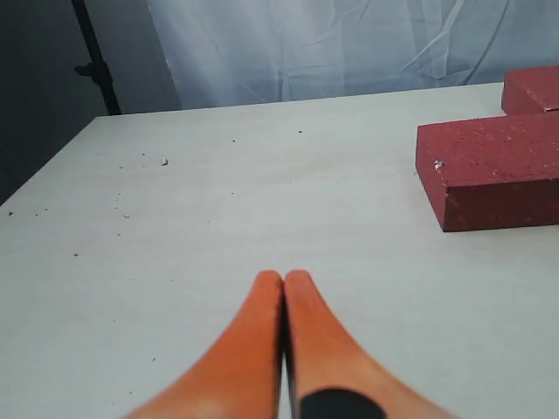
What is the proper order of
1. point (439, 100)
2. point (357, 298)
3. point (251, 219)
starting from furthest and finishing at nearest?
point (439, 100) → point (251, 219) → point (357, 298)

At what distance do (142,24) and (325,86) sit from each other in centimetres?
30.5

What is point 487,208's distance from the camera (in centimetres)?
36.8

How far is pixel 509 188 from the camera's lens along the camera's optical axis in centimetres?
35.6

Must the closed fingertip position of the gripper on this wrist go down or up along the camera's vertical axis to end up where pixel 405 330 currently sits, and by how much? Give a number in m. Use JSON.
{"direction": "down", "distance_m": 0.068}

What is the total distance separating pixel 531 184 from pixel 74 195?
486 mm

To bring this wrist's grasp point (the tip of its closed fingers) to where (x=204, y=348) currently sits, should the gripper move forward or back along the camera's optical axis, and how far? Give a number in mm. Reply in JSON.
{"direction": "forward", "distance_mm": 196}

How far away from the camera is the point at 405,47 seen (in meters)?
0.65

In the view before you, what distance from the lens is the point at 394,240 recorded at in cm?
38.3

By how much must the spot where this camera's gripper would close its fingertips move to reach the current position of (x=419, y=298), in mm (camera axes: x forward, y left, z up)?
(208, -106, -50)

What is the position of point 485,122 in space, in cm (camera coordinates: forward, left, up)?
(44.0, -21.0, 6.8)

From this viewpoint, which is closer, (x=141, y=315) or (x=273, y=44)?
(x=141, y=315)

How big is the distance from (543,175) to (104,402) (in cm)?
37.2

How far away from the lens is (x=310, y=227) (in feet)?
1.36

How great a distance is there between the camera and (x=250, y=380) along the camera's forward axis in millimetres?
68

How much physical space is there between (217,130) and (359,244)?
1.062ft

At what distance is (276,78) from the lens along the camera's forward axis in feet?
2.29

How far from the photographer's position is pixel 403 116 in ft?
1.93

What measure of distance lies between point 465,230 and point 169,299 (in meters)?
0.26

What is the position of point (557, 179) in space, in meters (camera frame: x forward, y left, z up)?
(0.349, -0.225, 0.008)

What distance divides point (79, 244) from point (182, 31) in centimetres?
39.0

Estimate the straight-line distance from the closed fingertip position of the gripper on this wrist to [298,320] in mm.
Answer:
31

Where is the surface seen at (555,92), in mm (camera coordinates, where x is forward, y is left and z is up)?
(473, -303, 106)

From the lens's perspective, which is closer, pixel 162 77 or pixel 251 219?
pixel 251 219

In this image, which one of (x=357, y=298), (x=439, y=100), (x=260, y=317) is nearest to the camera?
(x=260, y=317)

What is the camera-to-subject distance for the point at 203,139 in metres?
0.61
